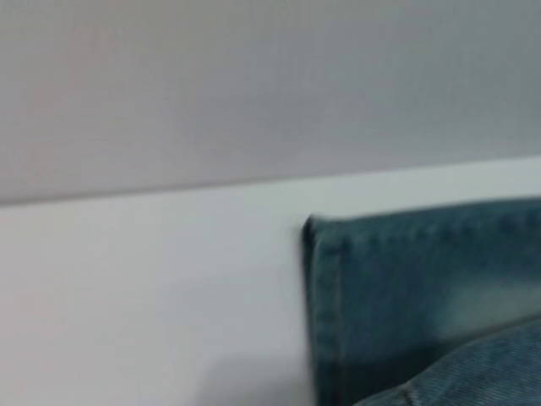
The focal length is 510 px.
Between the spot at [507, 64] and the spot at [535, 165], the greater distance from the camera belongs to the spot at [535, 165].
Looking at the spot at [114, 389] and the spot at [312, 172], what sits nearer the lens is the spot at [114, 389].
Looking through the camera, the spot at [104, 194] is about 400 millimetres away.
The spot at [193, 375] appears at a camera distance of 307 millimetres.
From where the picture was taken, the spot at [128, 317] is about 332 millimetres away.
